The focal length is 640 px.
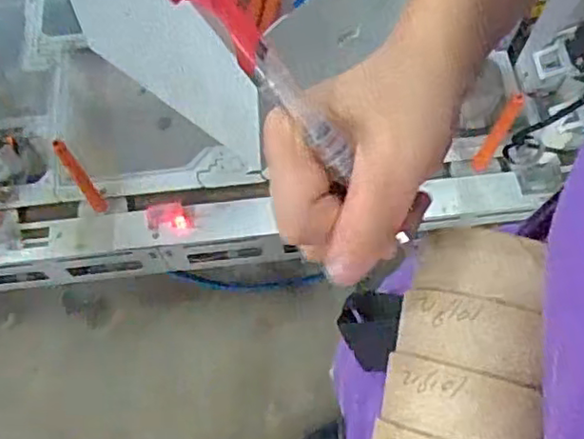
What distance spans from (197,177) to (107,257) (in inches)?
7.86

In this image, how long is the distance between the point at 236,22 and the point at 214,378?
1.220m

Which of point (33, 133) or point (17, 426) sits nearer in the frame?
point (33, 133)

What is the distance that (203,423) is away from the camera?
1.343 m

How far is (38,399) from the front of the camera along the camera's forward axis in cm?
141.4

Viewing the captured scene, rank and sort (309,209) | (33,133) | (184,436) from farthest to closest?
(184,436) → (33,133) → (309,209)

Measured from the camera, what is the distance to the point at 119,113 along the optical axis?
1.293 metres

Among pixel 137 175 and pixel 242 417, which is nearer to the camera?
pixel 137 175

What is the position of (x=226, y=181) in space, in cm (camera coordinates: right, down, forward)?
(-11.0, -6.4, 106.7)

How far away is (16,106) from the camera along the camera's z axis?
4.095 feet

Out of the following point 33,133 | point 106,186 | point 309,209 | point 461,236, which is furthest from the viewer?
point 33,133

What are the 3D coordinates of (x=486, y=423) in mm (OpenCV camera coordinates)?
(72, 76, 241)

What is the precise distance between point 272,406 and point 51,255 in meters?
0.587

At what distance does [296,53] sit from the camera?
701mm

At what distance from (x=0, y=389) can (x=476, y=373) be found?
55.25 inches

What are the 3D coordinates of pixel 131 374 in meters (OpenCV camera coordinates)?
(-0.342, 0.330, 1.353)

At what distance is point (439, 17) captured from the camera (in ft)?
0.867

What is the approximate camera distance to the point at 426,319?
264 millimetres

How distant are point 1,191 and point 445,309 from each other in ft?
3.196

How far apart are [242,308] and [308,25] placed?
811 mm

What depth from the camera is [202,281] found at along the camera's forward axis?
134.4 centimetres

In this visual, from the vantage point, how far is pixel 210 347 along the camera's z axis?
4.500 ft

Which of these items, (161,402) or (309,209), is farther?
(161,402)
